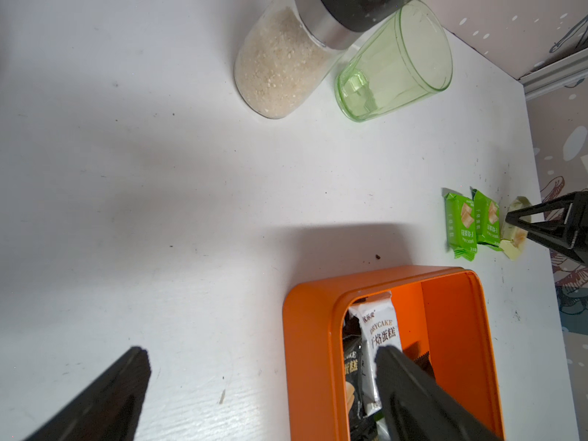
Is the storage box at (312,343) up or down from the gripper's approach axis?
Move the gripper down.

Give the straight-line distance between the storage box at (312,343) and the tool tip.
About 8.0 centimeters straight-line.

